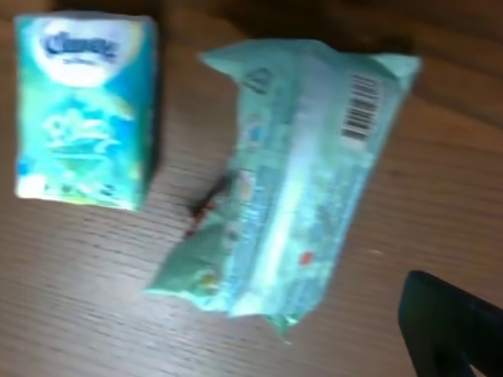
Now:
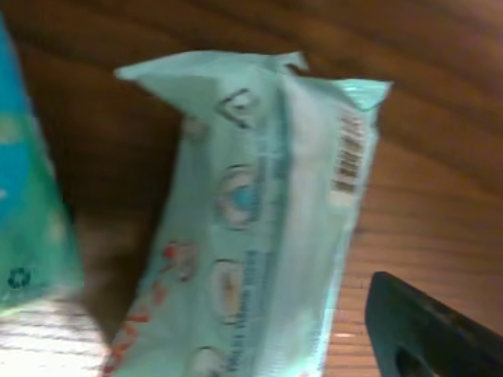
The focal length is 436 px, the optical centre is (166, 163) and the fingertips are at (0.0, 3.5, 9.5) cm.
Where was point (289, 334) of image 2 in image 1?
[292, 222]
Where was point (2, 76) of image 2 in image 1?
[140, 82]
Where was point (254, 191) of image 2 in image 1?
[266, 130]
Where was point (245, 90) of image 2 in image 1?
[264, 69]
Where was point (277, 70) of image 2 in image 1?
[302, 52]
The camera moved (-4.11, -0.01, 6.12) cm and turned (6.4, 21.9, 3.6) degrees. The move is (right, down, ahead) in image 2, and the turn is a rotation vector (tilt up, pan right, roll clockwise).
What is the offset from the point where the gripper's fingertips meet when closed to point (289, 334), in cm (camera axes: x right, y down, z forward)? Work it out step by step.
In image 1: (292, 222)
Lens distortion: small
With the camera's turn undone = (292, 222) rotated by (-6.4, -21.9, -3.6) degrees = (128, 267)
Disparity in x = 128 - 289 = -161 px
Pixels from centre = 128 - 166 = -38 px
Depth = (focal length · move right - pixels from centre · move ahead) / disparity = (436 · (-4.11) - (-38) · 6.12) / (-161) = (-1791.96 - (-232.56)) / (-161) = -1559.4 / (-161) = 9.7 cm
Right of the camera = (x - centre x) · depth / focal length = (289 - 166) · 9.7 / 436 = 2.7 cm
Down from the camera = (y - centre y) · depth / focal length = (334 - 163) · 9.7 / 436 = 3.8 cm
From the fingertips = (right, down, depth) - fingertips = (2.7, 3.8, 9.7) - (0.0, 3.5, 9.5) = (2.7, 0.3, 0.2) cm
Between the fingers? maybe
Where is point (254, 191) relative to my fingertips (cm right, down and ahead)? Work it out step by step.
In image 1: (266, 130)
Lens distortion: small
With the camera's turn undone = (266, 130) rotated by (-6.4, -21.9, -3.6) degrees = (96, 179)
Disparity in x = 96 - 254 = -158 px
Pixels from centre = 96 - 166 = -70 px
Depth = (focal length · move right - pixels from centre · move ahead) / disparity = (436 · (-4.11) - (-70) · 6.12) / (-158) = (-1791.96 - (-428.4)) / (-158) = -1363.56 / (-158) = 8.6 cm
Right of the camera = (x - centre x) · depth / focal length = (254 - 166) · 8.6 / 436 = 1.7 cm
Down from the camera = (y - centre y) · depth / focal length = (191 - 163) · 8.6 / 436 = 0.6 cm
From the fingertips = (right, down, depth) - fingertips = (1.7, 0.6, 8.6) - (0.0, 3.5, 9.5) = (1.7, -2.9, -0.9) cm
Between the fingers? no
